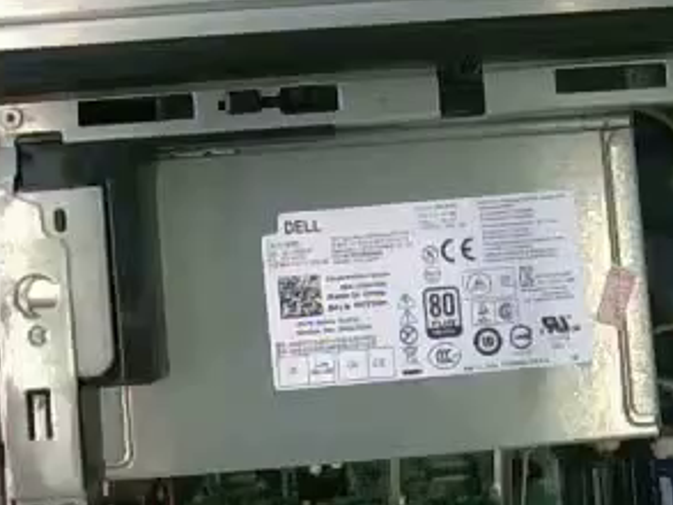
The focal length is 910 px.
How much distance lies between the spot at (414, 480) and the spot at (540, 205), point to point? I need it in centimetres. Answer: 16.8 centimetres.
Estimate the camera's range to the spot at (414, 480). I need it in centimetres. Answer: 36.0 centimetres.
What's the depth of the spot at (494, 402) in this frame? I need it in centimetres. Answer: 22.3 centimetres.
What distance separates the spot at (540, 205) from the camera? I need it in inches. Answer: 8.9 inches.
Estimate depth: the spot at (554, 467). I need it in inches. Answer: 14.4 inches.
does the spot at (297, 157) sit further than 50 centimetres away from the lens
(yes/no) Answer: No.
